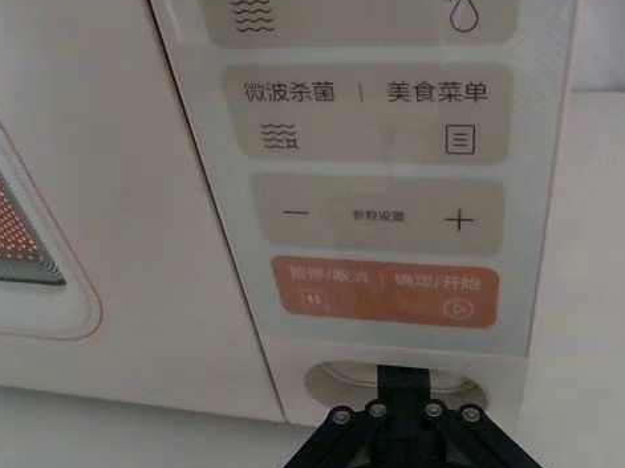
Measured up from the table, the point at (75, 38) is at 16.0 centimetres.
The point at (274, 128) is 14.0 centimetres above the table.
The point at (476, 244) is 11.0 centimetres above the table.
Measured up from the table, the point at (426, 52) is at 15.7 centimetres.
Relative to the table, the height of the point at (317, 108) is 14.5 centimetres.
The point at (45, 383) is 2.4 centimetres above the table.
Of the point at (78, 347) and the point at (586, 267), the point at (586, 267) is lower.
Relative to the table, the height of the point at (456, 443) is 8.2 centimetres.
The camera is 19.7 centimetres above the table.
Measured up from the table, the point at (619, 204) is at 0.0 centimetres.
